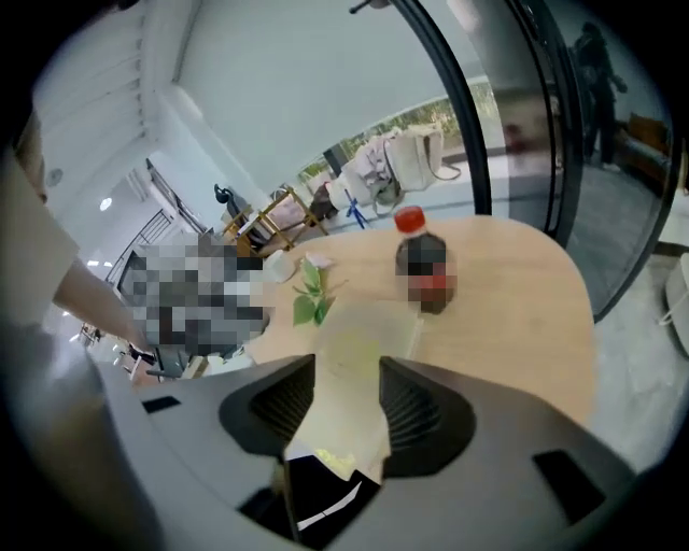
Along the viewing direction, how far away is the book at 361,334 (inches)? around 8.6 inches
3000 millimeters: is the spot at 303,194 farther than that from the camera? nope
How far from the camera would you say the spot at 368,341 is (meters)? around 0.206 meters
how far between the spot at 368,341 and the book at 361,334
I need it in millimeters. around 17 millimeters
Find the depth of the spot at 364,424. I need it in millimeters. around 159 millimeters
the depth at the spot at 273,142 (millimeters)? around 938 millimeters
